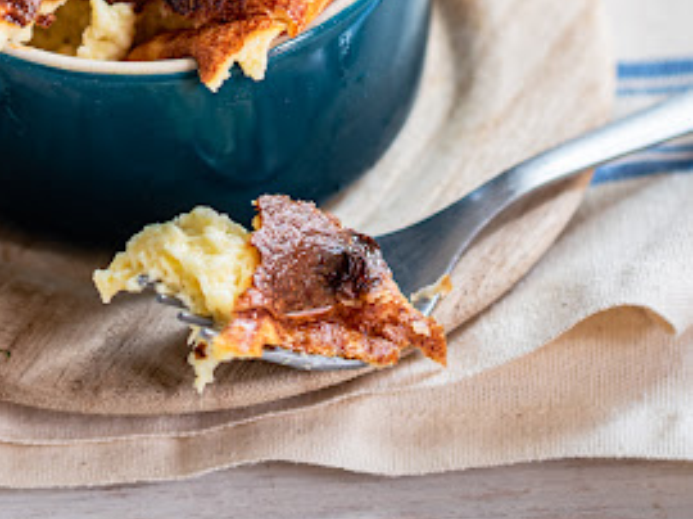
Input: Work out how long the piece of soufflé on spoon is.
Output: 2.2 in
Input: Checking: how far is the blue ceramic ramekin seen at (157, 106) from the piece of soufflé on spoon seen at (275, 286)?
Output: 1.4 in
